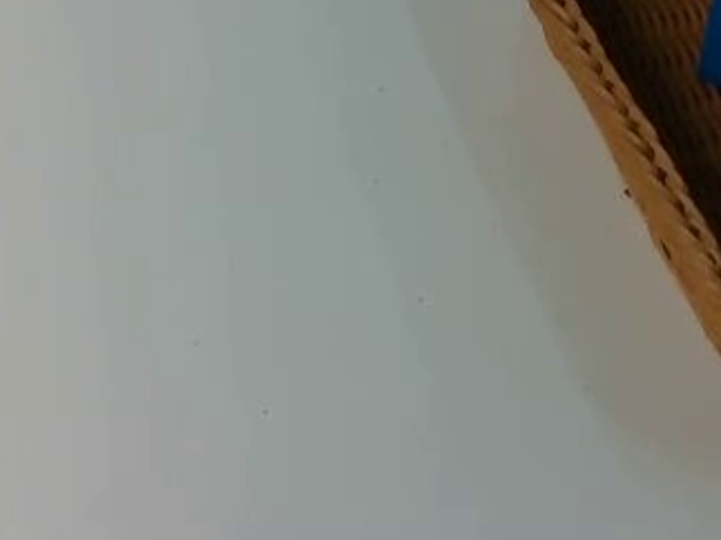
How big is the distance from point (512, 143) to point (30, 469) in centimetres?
23.4

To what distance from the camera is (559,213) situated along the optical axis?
54.0 cm

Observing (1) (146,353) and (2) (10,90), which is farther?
(2) (10,90)

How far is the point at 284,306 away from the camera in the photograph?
1.692 ft

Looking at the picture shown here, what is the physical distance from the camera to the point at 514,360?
49.5cm

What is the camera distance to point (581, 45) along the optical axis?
0.51 meters

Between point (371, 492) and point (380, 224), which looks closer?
point (371, 492)

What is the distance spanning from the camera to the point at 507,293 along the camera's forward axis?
20.28 inches

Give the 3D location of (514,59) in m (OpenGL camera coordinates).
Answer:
(0.068, 0.093, -0.602)

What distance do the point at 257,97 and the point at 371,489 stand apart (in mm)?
204

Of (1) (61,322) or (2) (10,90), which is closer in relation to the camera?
(1) (61,322)

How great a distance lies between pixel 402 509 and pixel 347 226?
0.13 m

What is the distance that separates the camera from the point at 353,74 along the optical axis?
23.62 inches

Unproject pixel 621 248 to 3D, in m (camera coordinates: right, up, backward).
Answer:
(0.101, 0.008, -0.527)

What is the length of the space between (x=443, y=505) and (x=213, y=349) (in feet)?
0.35

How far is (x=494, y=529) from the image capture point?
0.45 metres

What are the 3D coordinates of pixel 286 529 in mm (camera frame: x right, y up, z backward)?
(-24, -86, -454)

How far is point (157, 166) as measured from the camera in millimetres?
567

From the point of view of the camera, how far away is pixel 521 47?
606 mm

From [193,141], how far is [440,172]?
0.347 feet

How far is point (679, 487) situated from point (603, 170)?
0.15 metres
